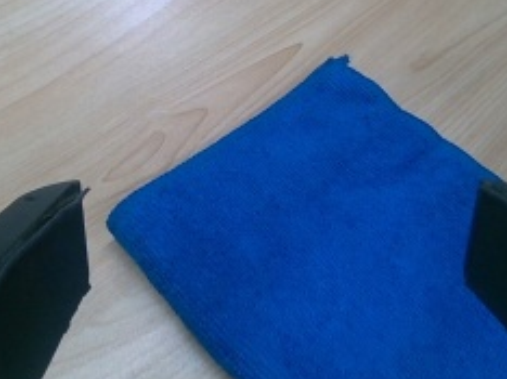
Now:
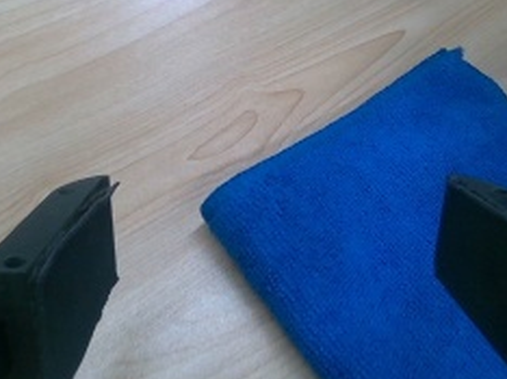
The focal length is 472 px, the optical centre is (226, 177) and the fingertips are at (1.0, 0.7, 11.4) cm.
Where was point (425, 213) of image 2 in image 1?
[313, 207]
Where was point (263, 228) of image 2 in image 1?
[157, 235]
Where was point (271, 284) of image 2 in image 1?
[166, 283]
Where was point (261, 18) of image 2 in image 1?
[169, 46]
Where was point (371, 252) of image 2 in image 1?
[262, 246]
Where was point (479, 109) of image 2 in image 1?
[363, 109]
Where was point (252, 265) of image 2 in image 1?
[150, 268]
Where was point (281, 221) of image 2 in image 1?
[173, 228]
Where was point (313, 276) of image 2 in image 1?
[202, 272]
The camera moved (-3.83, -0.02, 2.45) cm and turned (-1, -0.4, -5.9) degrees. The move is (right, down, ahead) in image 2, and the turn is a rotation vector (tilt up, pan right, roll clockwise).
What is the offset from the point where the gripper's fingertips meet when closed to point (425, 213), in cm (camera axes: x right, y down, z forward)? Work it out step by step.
In image 1: (313, 207)
Lens distortion: small
Without the rotation = (313, 207) rotated by (1, 0.4, 5.9) degrees = (313, 208)
Disparity in x = 313 - 425 = -112 px
Pixels from centre = 313 - 226 = 87 px
Depth = (focal length * move right - pixels from centre * move ahead) / disparity = (472 * (-3.83) - 87 * 2.45) / (-112) = (-1807.76 - 213.15) / (-112) = -2020.91 / (-112) = 18.0 cm
Right of the camera = (x - centre x) * depth / focal length = (425 - 226) * 18.0 / 472 = 7.6 cm
Down from the camera = (y - centre y) * depth / focal length = (213 - 177) * 18.0 / 472 = 1.4 cm
From the fingertips = (right, down, depth) - fingertips = (7.6, 1.4, 18.0) - (1.0, 0.7, 11.4) = (6.6, 0.7, 6.6) cm
Between the fingers? no
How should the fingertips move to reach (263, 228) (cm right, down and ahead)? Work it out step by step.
In image 1: (157, 235)
Lens distortion: small
Without the rotation = (157, 235) rotated by (1, 0.4, 5.9) degrees = (155, 219)
Disparity in x = 155 - 263 = -108 px
Pixels from centre = 155 - 226 = -71 px
Depth = (focal length * move right - pixels from centre * move ahead) / disparity = (472 * (-3.83) - (-71) * 2.45) / (-108) = (-1807.76 - (-173.95)) / (-108) = -1633.81 / (-108) = 15.1 cm
Right of the camera = (x - centre x) * depth / focal length = (263 - 226) * 15.1 / 472 = 1.2 cm
Down from the camera = (y - centre y) * depth / focal length = (228 - 177) * 15.1 / 472 = 1.6 cm
From the fingertips = (right, down, depth) - fingertips = (1.2, 1.6, 15.1) - (1.0, 0.7, 11.4) = (0.2, 0.9, 3.7) cm
Between the fingers? no
